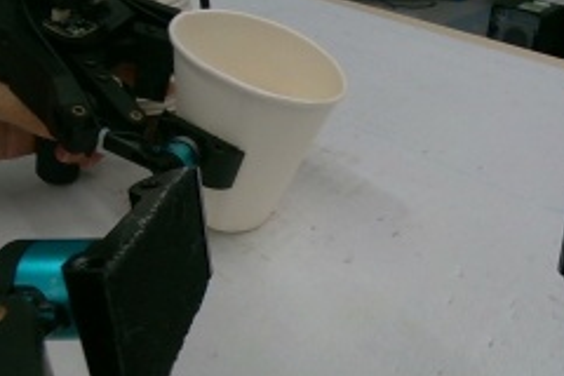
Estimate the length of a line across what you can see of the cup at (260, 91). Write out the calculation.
Real size ≈ 10.2 cm
Edges: (253, 16), (272, 213)
Size in pixels = √((272 − 253)² + (213 − 16)²) = 198 px
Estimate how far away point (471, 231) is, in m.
0.277
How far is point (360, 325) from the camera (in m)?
0.227
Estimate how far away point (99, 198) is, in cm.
30.0
